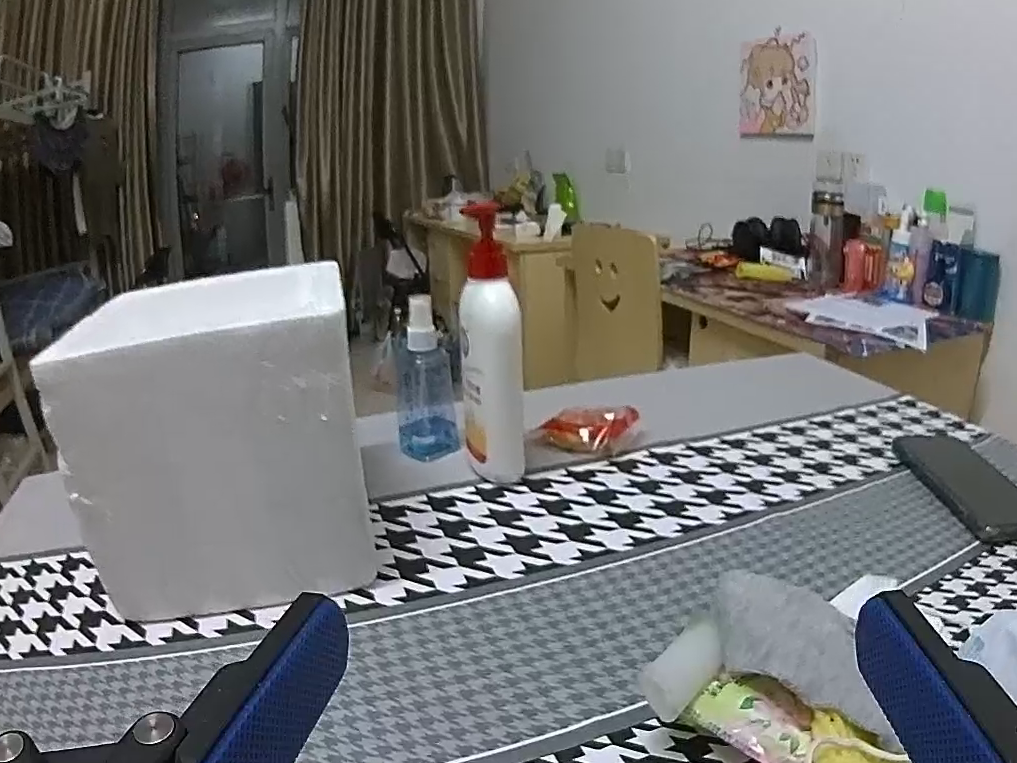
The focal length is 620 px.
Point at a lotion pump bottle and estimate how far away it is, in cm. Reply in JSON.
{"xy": [490, 350], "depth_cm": 40.6}
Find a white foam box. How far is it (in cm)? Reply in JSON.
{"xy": [205, 440], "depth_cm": 25.4}
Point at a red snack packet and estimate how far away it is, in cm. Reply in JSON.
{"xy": [590, 429], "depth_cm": 49.1}
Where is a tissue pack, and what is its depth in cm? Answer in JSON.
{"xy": [745, 720], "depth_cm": 21.2}
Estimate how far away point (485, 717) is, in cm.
24.6
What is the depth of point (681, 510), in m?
0.42
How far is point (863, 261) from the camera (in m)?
1.23
